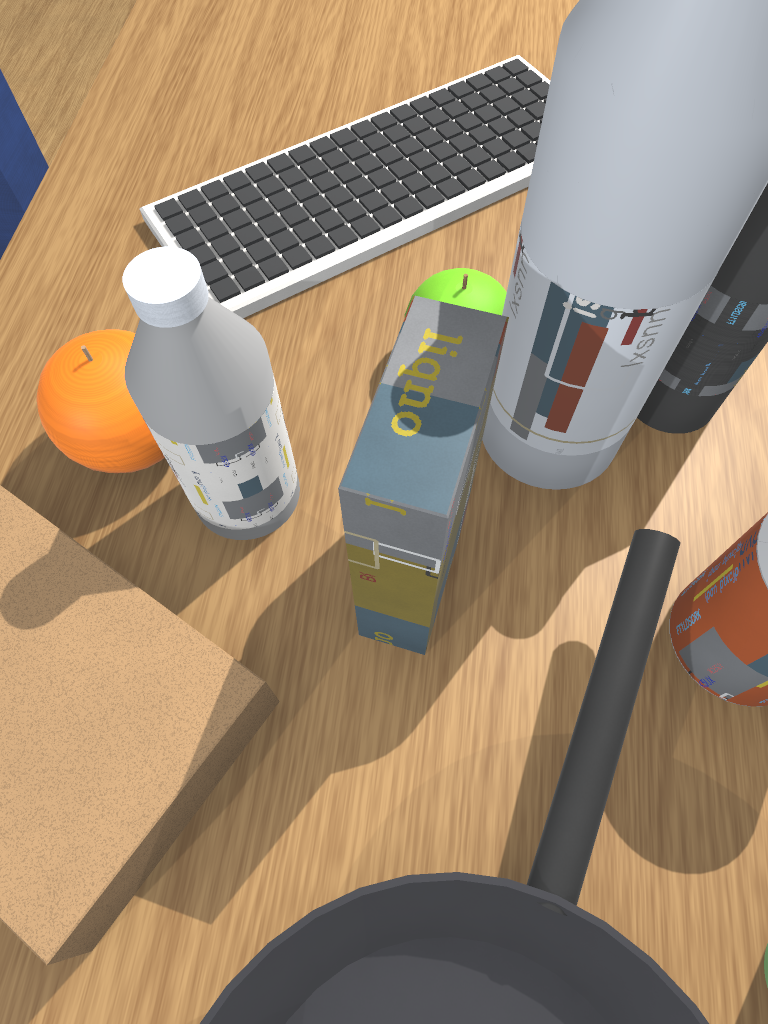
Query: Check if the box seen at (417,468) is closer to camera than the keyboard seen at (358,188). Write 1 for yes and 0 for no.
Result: 1
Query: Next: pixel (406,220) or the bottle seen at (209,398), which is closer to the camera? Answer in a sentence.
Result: Of the two, pixel (406,220) and the bottle seen at (209,398), the one nearest the camera is the bottle seen at (209,398).
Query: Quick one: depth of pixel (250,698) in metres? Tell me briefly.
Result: The camera sees pixel (250,698) at a depth of 0.319 m.
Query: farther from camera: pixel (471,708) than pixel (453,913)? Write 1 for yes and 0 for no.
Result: 1
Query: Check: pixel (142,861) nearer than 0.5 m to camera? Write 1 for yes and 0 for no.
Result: 1
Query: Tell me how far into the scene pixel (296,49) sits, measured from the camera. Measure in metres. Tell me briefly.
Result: The range from the camera to pixel (296,49) is 0.630 m.
